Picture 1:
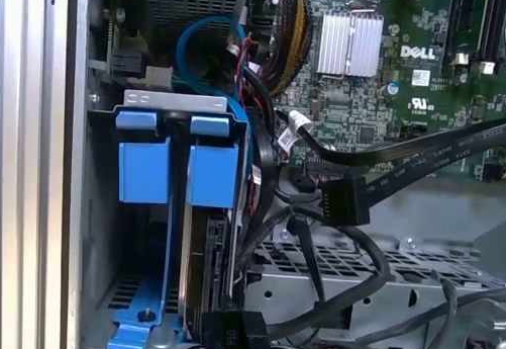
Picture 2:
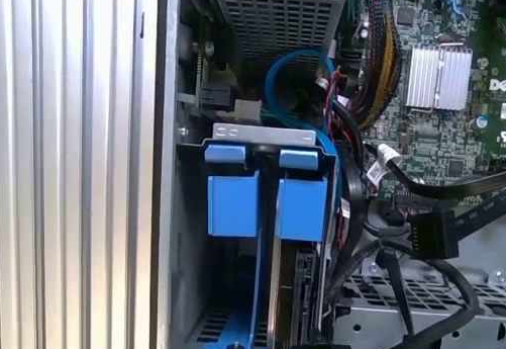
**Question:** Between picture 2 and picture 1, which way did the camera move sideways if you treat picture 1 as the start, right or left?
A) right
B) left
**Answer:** B)

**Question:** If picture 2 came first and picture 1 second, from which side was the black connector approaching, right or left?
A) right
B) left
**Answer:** A)

